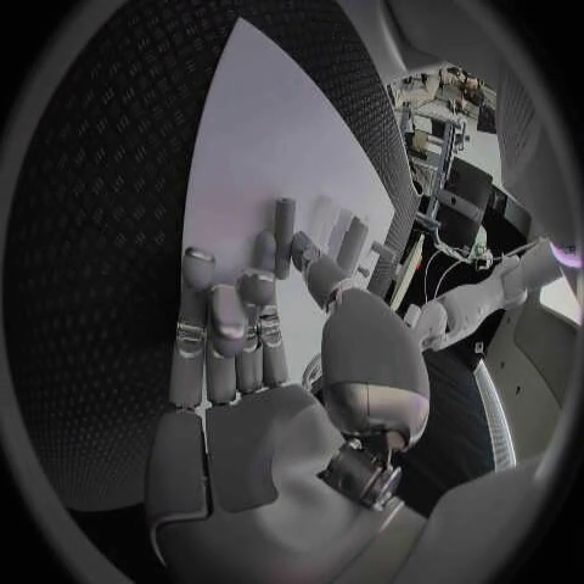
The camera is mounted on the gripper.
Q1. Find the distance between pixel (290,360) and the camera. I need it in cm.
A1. I'd estimate 23.8 centimeters.

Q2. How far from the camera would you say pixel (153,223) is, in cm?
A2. 7.0 centimeters or so.

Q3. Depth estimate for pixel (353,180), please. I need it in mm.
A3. Around 164 millimeters.

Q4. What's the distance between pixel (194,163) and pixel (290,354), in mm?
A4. ~213 millimeters

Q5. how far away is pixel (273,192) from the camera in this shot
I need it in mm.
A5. 110 millimeters.

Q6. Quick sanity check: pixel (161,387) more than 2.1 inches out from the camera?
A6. Yes

